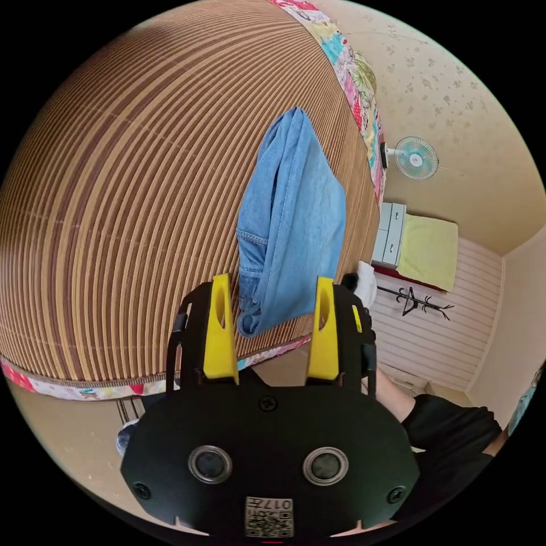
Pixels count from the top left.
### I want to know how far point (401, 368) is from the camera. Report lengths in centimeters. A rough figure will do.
183

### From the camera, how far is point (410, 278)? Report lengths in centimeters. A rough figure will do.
186

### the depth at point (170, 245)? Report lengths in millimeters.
119

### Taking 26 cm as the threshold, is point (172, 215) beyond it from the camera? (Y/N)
N

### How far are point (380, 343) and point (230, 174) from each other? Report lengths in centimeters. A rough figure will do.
286

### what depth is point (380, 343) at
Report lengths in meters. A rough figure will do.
2.12

